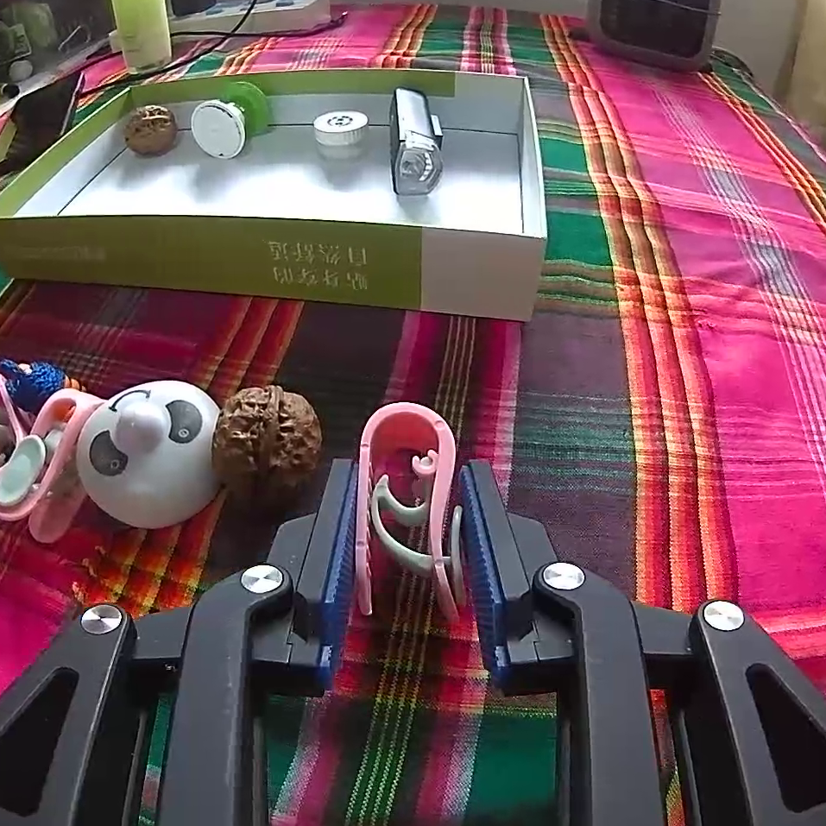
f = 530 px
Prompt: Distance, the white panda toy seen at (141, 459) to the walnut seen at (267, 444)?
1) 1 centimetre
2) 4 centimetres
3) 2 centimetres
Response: 2

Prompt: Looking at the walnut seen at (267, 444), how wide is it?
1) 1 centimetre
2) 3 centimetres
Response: 2

